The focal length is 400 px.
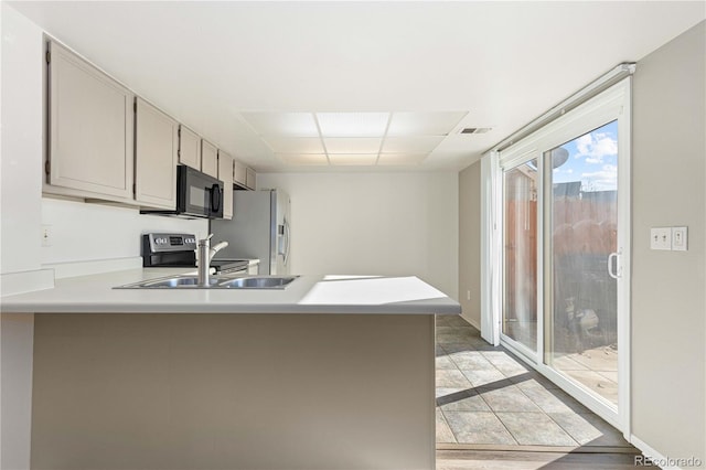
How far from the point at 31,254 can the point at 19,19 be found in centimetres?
99

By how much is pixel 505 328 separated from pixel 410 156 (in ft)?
7.18

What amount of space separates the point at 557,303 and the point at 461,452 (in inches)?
61.9

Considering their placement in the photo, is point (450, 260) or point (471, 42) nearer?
point (471, 42)

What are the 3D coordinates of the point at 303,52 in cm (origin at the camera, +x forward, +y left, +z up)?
(204, 25, 92)

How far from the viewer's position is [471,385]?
3043 mm

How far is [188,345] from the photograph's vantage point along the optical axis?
1.70 meters

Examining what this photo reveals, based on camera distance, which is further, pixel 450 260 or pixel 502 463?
pixel 450 260

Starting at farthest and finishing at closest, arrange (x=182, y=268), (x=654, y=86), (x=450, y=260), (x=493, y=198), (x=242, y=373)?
(x=450, y=260) → (x=493, y=198) → (x=182, y=268) → (x=654, y=86) → (x=242, y=373)

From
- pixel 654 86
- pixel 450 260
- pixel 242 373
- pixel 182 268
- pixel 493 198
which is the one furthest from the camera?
pixel 450 260

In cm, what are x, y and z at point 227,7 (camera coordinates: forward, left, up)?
(165, 51, 93)

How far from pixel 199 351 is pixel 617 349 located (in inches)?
93.9

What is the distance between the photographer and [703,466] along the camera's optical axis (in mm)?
1704

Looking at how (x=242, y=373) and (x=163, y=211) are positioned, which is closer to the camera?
(x=242, y=373)

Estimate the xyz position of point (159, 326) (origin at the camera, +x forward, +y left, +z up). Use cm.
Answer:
(169, 81, -38)

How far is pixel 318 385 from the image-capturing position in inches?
66.9

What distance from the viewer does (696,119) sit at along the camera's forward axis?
1.78 m

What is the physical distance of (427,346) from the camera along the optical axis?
5.55 ft

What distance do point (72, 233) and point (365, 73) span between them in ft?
6.51

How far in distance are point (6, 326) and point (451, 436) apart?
2193mm

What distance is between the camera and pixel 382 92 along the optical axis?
102 inches

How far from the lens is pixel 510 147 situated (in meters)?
3.99

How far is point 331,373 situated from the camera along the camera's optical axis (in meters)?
1.70
